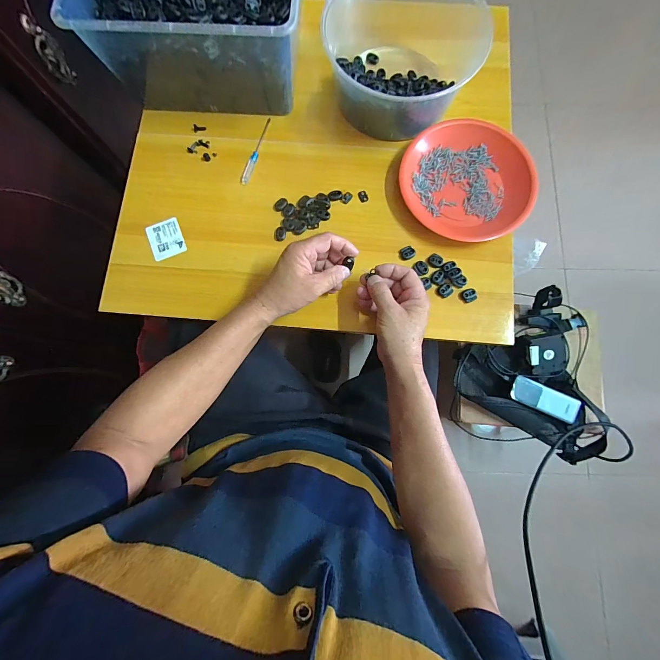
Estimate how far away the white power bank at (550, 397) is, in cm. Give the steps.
Edge pixels: (512, 385), (578, 413)
Actual size across the line of sight ≈ 14.9 cm
Size in pixels = sqrt((578 - 512)^2 + (413 - 385)^2) = 72 px
Focal length ≈ 320 px
Distance = focal length * actual size / size in pixels = 320 * 14.9 / 72 = 66.2 cm
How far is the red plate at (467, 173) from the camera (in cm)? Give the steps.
Edge pixels: (398, 180), (537, 180)
Actual size across the line of sight ≈ 20.7 cm
Size in pixels = 537 - 398 = 139 px
Distance = focal length * actual size / size in pixels = 320 * 20.7 / 139 = 47.7 cm
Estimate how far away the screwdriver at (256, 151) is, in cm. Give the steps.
Edge pixels: (270, 118), (242, 185)
Actual size across the line of sight ≈ 11.4 cm
Size in pixels = sqrt((270 - 242)^2 + (185 - 118)^2) = 73 px
Distance = focal length * actual size / size in pixels = 320 * 11.4 / 73 = 50.0 cm
